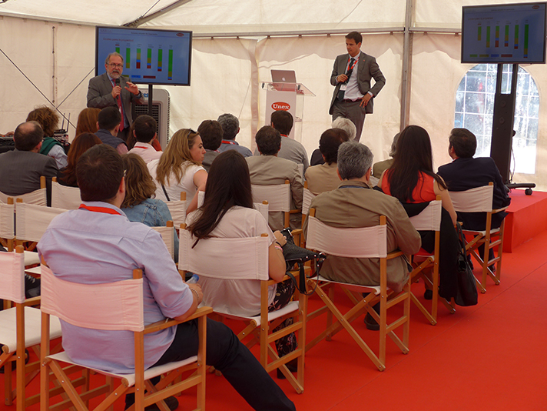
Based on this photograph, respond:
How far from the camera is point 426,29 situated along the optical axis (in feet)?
25.8

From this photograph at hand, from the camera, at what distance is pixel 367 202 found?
3.04 metres

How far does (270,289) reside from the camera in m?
2.66

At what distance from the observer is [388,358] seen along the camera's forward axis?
327cm

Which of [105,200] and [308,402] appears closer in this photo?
[105,200]

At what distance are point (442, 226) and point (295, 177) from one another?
3.60ft

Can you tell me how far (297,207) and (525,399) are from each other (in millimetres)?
2123

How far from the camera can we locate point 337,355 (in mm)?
3326

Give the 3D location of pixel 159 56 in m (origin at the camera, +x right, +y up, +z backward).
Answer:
(-1.40, 1.83, -7.33)

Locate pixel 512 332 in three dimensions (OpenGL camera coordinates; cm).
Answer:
(148, -78, -368)

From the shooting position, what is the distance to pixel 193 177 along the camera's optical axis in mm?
3861

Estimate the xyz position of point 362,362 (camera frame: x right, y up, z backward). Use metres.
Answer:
(0.48, -0.85, -3.24)

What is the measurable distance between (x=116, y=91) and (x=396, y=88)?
3920 millimetres

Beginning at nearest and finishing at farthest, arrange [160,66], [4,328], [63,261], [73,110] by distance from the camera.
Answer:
[63,261] < [4,328] < [160,66] < [73,110]

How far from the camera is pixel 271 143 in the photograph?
423 centimetres

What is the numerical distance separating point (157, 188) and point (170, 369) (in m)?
1.92

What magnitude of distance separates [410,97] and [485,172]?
4.03 m

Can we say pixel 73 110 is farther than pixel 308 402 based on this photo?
Yes

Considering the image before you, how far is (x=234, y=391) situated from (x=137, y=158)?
1.20m

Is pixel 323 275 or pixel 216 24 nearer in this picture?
pixel 323 275

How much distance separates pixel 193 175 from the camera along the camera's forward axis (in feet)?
12.7

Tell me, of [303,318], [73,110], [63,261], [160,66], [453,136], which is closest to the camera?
[63,261]

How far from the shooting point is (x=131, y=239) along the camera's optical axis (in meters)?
1.88
